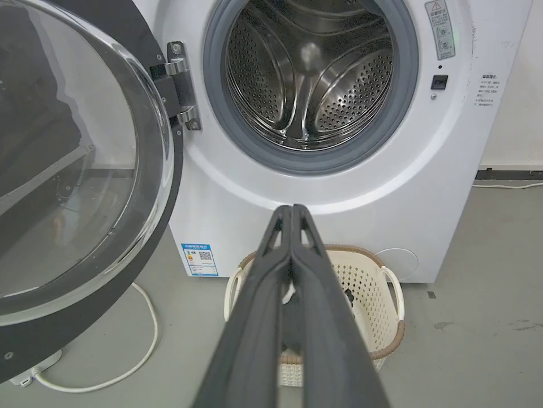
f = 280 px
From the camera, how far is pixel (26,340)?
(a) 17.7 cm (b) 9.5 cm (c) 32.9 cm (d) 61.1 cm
(c) 32.9 cm

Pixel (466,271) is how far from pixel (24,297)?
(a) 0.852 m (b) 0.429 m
(a) 0.852 m

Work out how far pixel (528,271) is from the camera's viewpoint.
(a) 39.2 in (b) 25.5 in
(b) 25.5 in

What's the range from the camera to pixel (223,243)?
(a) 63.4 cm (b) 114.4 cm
(a) 63.4 cm

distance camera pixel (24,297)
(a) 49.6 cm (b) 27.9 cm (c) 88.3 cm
(b) 27.9 cm

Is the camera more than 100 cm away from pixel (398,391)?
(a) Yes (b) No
(b) No

